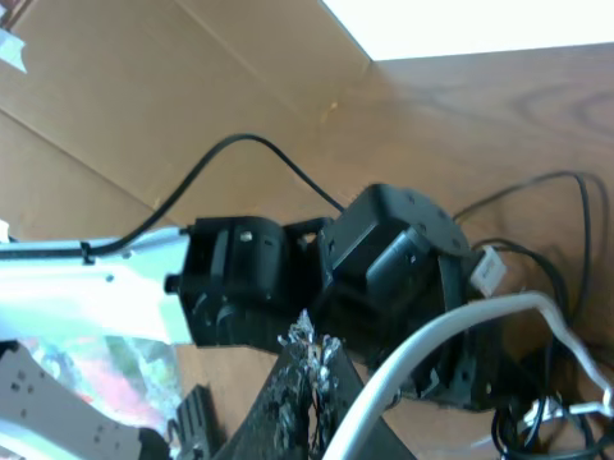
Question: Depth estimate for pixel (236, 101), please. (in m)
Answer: 0.92 m.

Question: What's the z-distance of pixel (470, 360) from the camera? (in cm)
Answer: 27 cm.

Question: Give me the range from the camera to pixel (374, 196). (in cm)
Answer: 24 cm.

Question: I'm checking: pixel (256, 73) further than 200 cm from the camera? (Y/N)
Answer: N.

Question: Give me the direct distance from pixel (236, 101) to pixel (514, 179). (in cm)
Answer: 63 cm.

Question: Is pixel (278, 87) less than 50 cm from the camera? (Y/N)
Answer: N.

